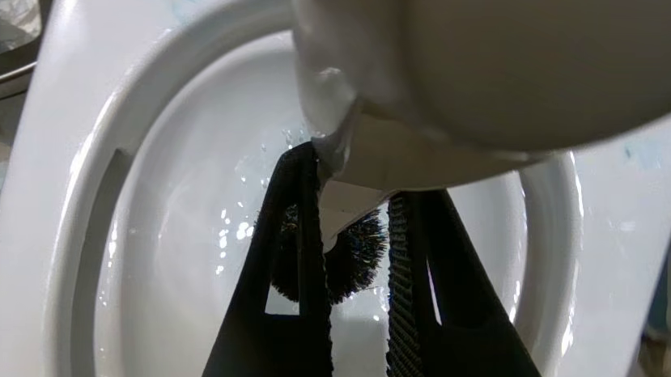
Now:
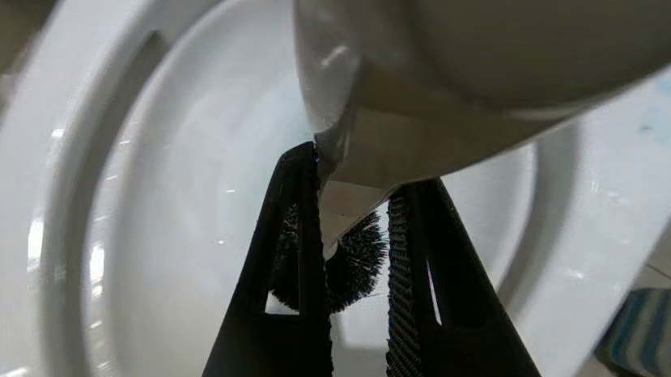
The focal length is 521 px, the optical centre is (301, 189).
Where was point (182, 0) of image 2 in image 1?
[136, 115]
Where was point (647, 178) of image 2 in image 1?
[639, 204]
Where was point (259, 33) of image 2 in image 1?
[219, 116]
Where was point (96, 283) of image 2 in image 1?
out of view
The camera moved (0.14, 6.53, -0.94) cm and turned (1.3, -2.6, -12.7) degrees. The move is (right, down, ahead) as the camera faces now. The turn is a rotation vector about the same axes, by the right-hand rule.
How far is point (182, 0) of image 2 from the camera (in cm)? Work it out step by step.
Same point in image 1: (136, 115)
Lens distortion: small
Without the rotation = (136, 115) rotated by (-1.3, 2.6, 12.7) degrees = (181, 96)
Shift in y = 96 − 0 = 96 px
Pixels from centre = 96 − 189 = -93 px
Depth = (focal length × move down − pixels from centre × move ahead) ÷ shift = (521 × 6.53 − (-93) × (-0.94)) ÷ 96 = (3402.13 − 87.42) ÷ 96 = 3314.71 ÷ 96 = 34.5 cm
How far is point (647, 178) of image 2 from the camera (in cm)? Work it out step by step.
Same point in image 1: (639, 204)
Lens distortion: small
Without the rotation = (639, 204) rotated by (-1.3, 2.6, 12.7) degrees = (661, 296)
Shift in y = 296 − 178 = 118 px
Pixels from centre = 296 − 189 = 107 px
Depth = (focal length × move down − pixels from centre × move ahead) ÷ shift = (521 × 6.53 − 107 × (-0.94)) ÷ 118 = (3402.13 − (-100.58)) ÷ 118 = 3502.71 ÷ 118 = 29.7 cm
